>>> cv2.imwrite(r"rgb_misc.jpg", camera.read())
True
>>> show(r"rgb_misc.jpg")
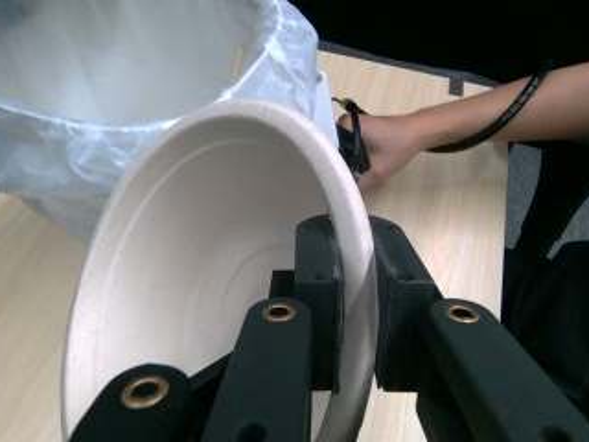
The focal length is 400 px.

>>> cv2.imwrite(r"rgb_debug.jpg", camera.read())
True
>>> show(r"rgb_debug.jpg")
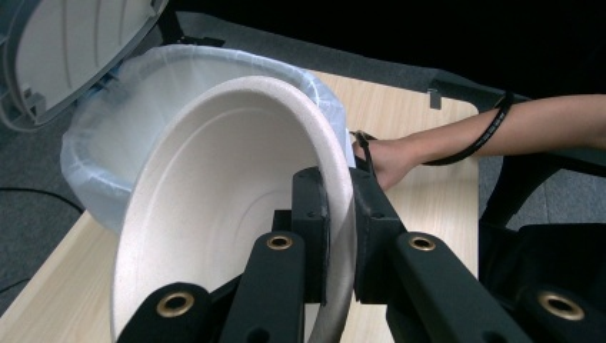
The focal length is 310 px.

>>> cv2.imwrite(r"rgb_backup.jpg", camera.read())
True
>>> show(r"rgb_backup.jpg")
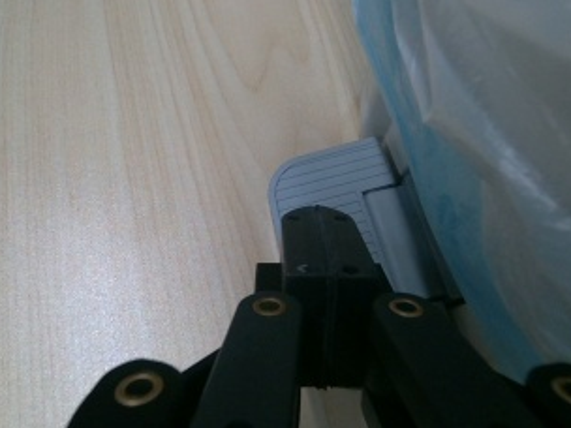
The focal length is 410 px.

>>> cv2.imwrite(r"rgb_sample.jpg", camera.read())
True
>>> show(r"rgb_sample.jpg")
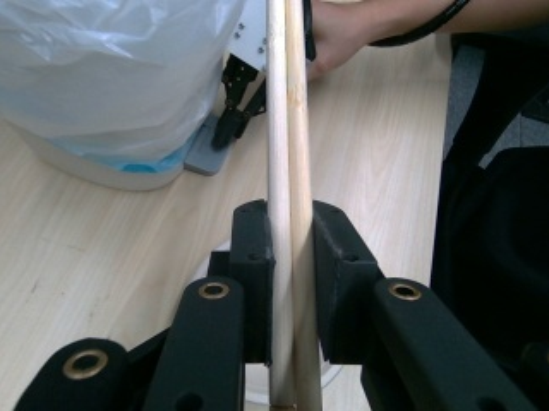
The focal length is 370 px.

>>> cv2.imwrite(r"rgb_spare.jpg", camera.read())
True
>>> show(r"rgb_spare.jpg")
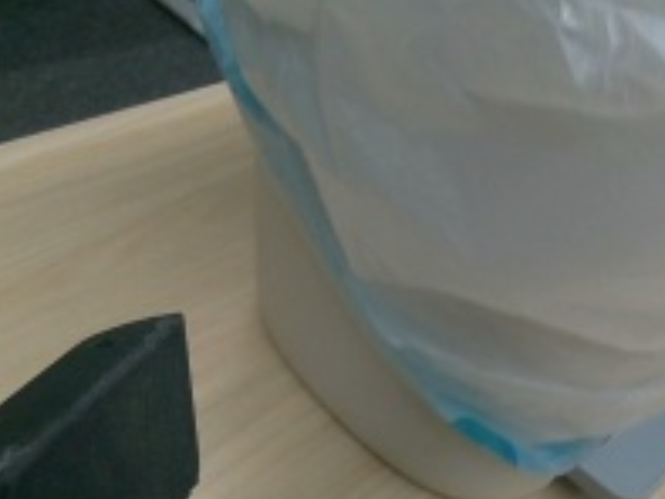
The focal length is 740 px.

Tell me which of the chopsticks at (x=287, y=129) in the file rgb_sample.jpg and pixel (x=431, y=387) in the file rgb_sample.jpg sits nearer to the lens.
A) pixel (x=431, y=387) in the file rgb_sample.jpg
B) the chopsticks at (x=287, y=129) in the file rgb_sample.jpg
A)
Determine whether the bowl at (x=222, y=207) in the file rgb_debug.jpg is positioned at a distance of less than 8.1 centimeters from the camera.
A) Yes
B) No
B)
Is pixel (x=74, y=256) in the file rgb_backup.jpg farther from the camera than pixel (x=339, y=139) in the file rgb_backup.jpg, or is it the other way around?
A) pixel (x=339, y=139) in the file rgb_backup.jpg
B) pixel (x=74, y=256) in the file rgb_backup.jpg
A)
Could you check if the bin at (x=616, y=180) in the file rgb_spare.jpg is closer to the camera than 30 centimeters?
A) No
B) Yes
B)
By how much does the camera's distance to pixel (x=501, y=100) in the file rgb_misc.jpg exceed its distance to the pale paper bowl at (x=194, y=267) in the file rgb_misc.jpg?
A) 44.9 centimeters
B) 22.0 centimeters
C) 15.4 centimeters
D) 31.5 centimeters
B)
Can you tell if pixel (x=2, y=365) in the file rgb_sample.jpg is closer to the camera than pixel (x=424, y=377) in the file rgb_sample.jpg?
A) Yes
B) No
B)
